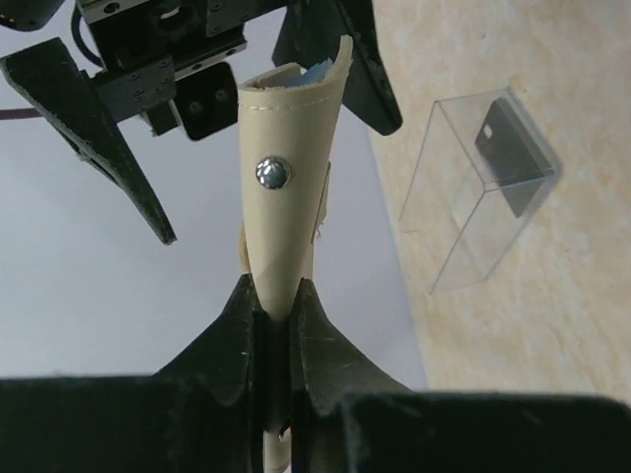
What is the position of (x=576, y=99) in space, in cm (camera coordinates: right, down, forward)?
(17.6, -9.2, 34.3)

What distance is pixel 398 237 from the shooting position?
2.640 ft

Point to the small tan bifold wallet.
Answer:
(280, 221)

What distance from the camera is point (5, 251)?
731 mm

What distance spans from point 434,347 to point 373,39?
2.090ft

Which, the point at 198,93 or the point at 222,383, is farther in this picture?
the point at 198,93

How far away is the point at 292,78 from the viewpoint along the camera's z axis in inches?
4.24

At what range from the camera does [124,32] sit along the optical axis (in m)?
0.20

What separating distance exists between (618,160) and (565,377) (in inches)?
7.98

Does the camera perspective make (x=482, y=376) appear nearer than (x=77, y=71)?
No

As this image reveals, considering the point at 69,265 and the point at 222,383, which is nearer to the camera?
the point at 222,383

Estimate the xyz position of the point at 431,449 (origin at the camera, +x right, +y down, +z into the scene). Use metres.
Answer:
(0.007, 0.013, 0.031)

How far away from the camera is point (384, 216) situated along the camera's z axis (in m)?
0.83

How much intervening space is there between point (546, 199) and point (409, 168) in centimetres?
29.2

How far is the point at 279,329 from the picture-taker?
10.0 cm

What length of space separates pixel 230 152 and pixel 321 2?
62.4 centimetres

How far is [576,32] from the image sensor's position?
329 mm

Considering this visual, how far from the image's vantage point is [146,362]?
2.493 ft

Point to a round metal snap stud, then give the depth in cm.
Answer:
[273,173], 9.9 cm
